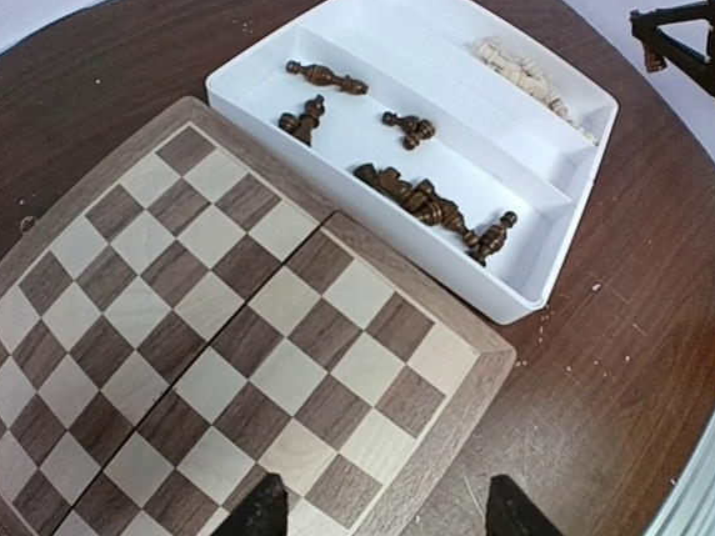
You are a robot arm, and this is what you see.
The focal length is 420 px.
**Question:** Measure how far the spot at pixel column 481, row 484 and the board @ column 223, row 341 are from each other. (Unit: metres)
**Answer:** 0.177 metres.

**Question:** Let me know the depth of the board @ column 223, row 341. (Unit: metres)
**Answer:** 0.214 metres.

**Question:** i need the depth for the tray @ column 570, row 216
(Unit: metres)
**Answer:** 0.276 metres.

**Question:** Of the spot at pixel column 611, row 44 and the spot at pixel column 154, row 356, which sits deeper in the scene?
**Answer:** The spot at pixel column 611, row 44.

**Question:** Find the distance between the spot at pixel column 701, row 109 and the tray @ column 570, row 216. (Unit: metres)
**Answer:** 0.405 metres.

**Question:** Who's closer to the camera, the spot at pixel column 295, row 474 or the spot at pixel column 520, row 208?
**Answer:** The spot at pixel column 295, row 474.

